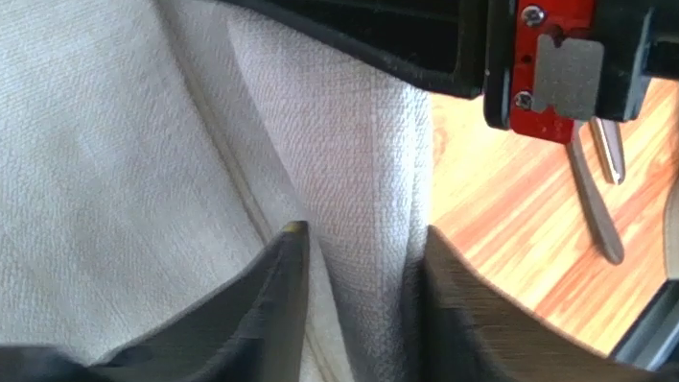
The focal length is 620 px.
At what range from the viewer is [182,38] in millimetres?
148

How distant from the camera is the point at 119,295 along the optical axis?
5.89 inches

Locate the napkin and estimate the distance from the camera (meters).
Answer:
(32, 98), 0.129 meters

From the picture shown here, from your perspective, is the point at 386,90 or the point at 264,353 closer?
the point at 264,353

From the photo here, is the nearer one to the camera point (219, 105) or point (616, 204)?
point (219, 105)

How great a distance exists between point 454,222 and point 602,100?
0.162 metres

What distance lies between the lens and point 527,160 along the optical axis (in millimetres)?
256

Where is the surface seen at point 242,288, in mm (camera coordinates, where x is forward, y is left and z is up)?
(104, 16, -16)

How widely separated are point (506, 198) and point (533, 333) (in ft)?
0.563

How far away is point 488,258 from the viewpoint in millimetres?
249

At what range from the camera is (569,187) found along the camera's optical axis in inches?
11.05

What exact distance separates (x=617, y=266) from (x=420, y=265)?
0.785 feet

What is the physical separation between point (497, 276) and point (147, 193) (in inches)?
6.14

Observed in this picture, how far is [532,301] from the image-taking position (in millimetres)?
274

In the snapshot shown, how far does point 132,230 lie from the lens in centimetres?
14.9

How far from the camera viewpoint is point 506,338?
0.083m

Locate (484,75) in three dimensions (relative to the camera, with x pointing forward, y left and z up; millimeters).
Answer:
(84, -20, 16)

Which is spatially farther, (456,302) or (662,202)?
(662,202)
